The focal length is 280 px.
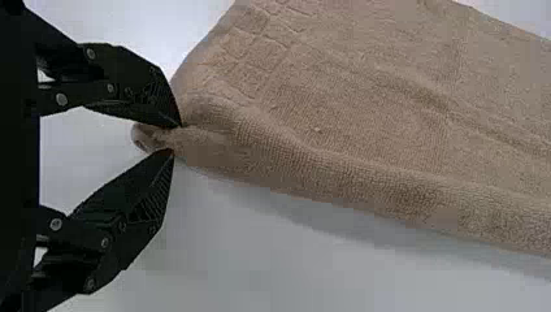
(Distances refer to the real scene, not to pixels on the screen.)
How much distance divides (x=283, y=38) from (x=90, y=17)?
0.571ft

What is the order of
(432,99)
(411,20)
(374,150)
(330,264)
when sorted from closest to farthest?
1. (330,264)
2. (374,150)
3. (432,99)
4. (411,20)

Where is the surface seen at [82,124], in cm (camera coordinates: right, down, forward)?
(-14.5, -2.3, 21.0)

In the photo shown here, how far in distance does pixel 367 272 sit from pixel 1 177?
0.196 m

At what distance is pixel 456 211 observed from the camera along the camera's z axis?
0.650 ft

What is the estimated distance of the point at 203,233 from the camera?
189 millimetres

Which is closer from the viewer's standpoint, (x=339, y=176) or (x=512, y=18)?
(x=339, y=176)

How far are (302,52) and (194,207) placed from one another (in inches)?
6.48

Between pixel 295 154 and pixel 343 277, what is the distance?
8.9cm

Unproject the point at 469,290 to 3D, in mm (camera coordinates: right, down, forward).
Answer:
(134, 94, 192)

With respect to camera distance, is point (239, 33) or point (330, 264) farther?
point (239, 33)

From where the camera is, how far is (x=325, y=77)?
9.76 inches

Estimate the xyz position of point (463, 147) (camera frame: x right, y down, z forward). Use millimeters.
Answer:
(158, -6, 235)

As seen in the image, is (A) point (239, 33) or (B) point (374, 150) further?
(A) point (239, 33)

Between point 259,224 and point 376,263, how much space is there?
0.279 feet

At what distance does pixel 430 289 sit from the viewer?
7.48 inches

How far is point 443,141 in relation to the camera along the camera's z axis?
0.773 feet

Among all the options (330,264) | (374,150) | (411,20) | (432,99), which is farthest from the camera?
(411,20)

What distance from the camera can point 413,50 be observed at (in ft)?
0.921

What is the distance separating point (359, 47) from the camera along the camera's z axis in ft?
0.887

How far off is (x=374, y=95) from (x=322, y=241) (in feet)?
0.442

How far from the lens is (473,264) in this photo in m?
0.201

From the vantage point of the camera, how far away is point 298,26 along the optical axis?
10.63 inches
